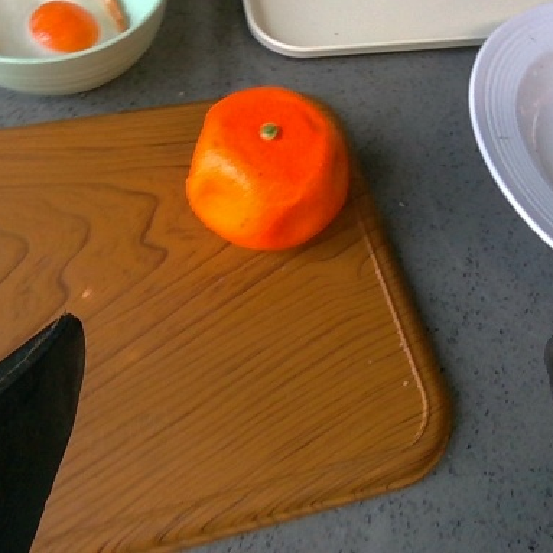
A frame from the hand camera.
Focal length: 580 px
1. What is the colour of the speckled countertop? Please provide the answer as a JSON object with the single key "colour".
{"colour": "grey"}
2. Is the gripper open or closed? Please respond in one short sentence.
The gripper is open.
3. Could you work out how far sideways the hand has to go to line up with the wooden cutting board at (16,322)? Write numbers in words.
eleven centimetres left
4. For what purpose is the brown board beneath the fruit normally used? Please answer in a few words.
Cutting or serving food
